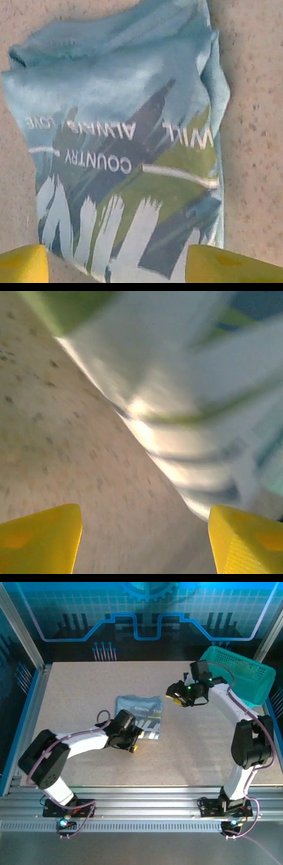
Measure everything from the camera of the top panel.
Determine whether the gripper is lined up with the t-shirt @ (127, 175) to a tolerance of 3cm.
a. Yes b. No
b
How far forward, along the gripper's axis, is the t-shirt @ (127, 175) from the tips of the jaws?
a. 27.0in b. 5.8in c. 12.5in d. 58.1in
b
